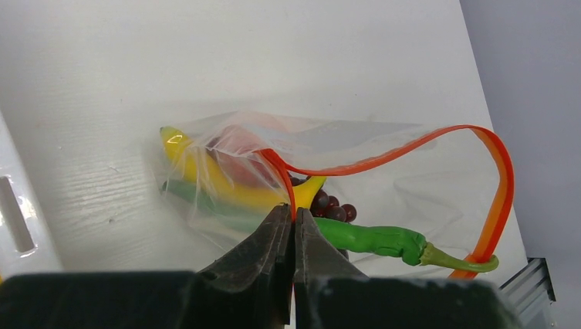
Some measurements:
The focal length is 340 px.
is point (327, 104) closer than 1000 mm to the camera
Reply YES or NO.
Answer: YES.
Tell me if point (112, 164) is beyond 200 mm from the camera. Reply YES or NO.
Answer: YES.
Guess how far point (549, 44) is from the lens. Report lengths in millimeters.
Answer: Its depth is about 589 mm.
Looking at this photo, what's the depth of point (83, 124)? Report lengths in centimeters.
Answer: Around 31.5 cm.
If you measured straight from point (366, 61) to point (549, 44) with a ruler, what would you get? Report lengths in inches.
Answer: Approximately 14.6 in.
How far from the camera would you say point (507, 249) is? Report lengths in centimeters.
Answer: 62.8 cm.
